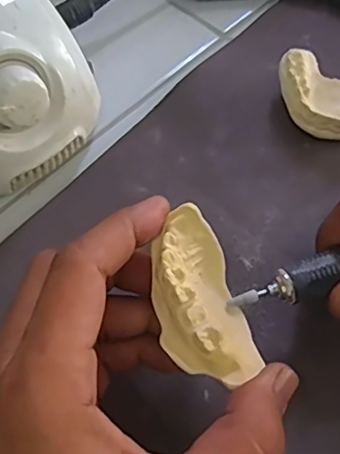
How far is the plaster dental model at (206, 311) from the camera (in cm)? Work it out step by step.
Edge pixels: (169, 212), (234, 388)
Actual size ≈ 7.5 cm
Apparent size = √((234 - 169)² + (388 - 212)²) = 188 px
Focal length ≈ 560 px
Depth = focal length × actual size / apparent size = 560 × 7.5 / 188 = 22.3 cm
